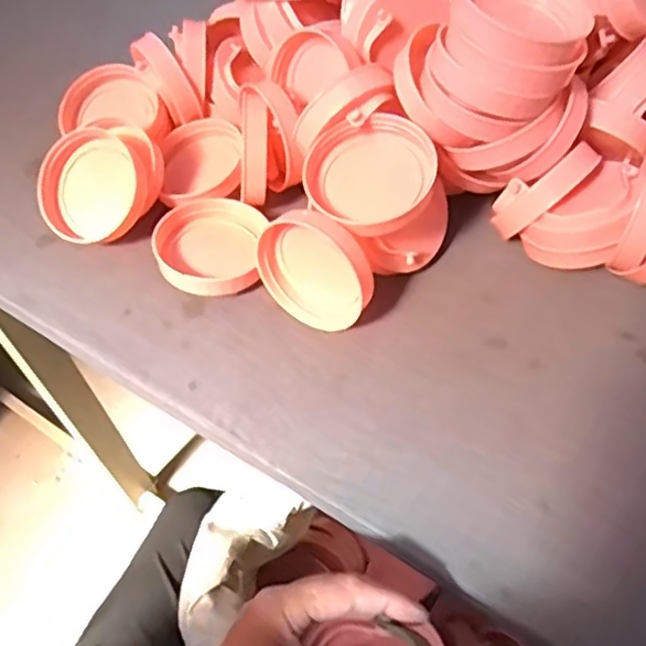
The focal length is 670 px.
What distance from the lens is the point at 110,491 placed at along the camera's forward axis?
129.0 cm

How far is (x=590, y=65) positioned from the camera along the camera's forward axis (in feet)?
1.91

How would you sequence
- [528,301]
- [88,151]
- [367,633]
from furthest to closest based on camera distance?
[88,151] → [528,301] → [367,633]

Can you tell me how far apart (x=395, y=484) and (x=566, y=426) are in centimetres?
13.5

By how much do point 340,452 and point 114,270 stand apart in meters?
0.26

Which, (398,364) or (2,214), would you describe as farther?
(2,214)

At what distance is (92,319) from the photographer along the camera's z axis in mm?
565

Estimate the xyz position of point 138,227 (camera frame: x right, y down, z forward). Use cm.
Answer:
(-16.4, -8.5, 59.4)

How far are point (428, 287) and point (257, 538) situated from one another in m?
0.27

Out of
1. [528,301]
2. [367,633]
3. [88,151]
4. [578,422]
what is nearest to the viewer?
[367,633]

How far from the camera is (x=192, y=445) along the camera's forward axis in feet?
4.16

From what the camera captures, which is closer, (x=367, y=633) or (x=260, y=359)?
(x=367, y=633)

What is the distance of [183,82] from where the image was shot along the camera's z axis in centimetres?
64.0

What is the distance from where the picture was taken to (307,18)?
615 mm

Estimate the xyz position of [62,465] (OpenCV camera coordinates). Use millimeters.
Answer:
(-494, 270, 1265)

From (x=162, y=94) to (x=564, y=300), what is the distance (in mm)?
416

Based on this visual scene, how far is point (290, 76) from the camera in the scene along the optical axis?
1.991 ft

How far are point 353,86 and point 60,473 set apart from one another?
1027mm

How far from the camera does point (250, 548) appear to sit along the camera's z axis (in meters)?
0.59

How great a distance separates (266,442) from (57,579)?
0.94 metres

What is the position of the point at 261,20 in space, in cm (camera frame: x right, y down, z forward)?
(-5.7, -28.2, 62.2)

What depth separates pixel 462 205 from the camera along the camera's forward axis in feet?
1.99

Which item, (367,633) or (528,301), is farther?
(528,301)
